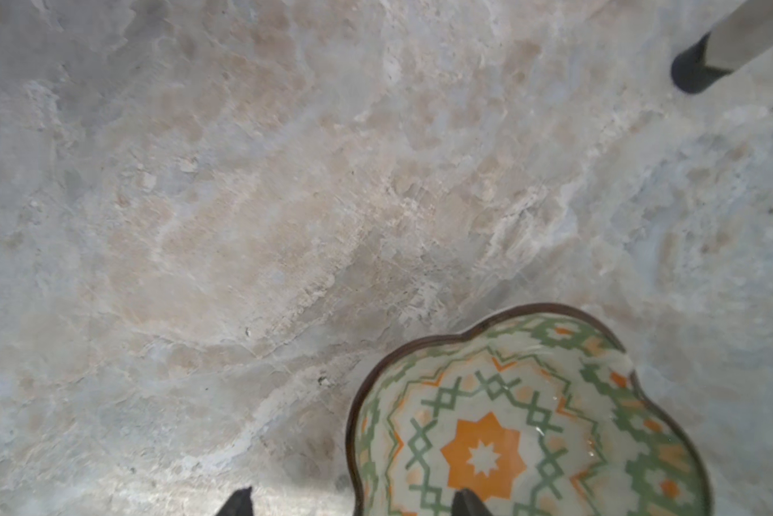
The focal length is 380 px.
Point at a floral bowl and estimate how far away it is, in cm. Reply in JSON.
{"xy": [512, 411], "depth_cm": 13.4}
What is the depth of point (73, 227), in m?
0.145
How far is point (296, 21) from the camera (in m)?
0.149
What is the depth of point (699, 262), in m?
0.145
